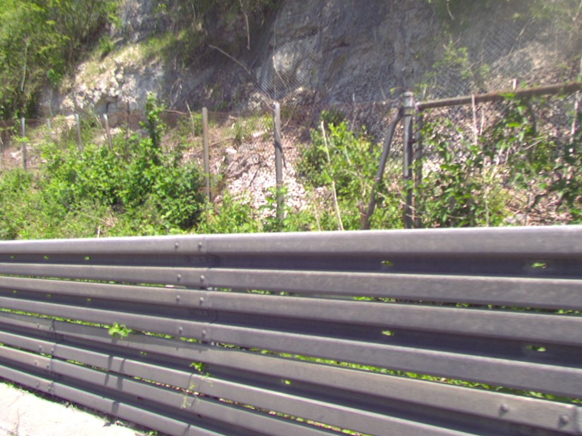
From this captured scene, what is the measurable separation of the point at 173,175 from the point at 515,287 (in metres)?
8.56

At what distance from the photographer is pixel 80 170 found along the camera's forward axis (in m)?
13.3

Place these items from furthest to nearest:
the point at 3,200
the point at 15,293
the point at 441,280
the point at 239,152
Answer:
1. the point at 3,200
2. the point at 239,152
3. the point at 15,293
4. the point at 441,280

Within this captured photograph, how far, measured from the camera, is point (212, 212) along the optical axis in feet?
24.8

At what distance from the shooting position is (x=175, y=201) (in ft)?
30.5

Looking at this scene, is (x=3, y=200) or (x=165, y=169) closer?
(x=165, y=169)

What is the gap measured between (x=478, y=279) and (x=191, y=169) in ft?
29.9

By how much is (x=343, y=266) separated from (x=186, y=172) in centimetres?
725

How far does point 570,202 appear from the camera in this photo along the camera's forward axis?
3604mm

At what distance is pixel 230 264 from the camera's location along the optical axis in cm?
320

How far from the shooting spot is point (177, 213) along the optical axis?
9139mm

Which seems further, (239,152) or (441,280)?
(239,152)

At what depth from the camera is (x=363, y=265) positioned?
103 inches

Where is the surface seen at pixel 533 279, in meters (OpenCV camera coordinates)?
(0.91, 0.23, 2.14)

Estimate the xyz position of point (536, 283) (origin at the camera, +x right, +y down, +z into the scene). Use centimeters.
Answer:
(92, 24, 213)

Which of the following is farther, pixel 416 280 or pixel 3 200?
pixel 3 200

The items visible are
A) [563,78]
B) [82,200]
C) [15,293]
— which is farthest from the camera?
[82,200]

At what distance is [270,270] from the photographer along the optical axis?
2.98 m

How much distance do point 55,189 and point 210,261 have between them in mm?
10859

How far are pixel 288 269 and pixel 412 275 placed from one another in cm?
70

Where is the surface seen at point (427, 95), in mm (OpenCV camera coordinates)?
(1123, -978, 4734)

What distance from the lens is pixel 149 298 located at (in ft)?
21.9

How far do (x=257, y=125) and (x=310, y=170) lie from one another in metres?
5.54
